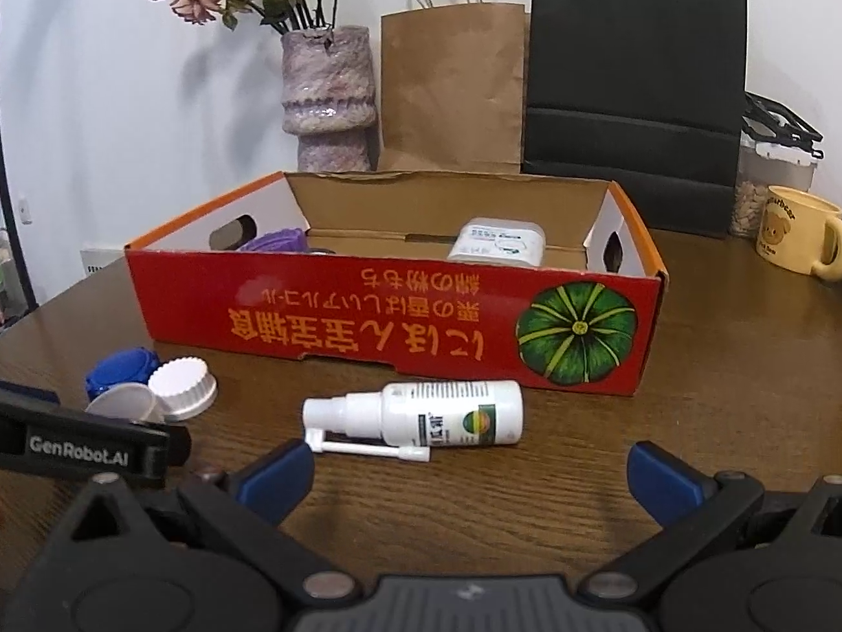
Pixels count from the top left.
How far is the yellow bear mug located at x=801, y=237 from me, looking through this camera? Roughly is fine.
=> 43 cm
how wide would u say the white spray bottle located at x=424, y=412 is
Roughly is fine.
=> 4 cm
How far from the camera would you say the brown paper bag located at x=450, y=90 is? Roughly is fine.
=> 58 cm
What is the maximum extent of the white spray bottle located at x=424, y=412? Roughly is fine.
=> 10 cm
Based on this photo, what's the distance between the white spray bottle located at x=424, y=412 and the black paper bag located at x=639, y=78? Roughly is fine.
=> 48 cm
